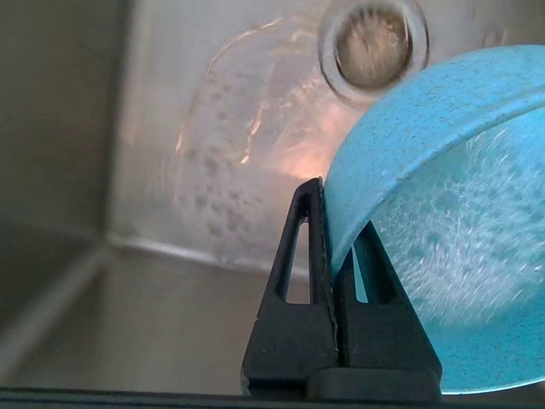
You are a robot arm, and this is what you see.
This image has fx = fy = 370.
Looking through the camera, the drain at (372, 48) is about 375 mm away.
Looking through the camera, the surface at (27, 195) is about 253 mm away.
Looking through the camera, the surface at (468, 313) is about 186 mm away.
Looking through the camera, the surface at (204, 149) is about 399 mm away.
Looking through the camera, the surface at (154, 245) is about 427 mm away.
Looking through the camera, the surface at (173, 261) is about 420 mm away.
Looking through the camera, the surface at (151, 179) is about 406 mm away.
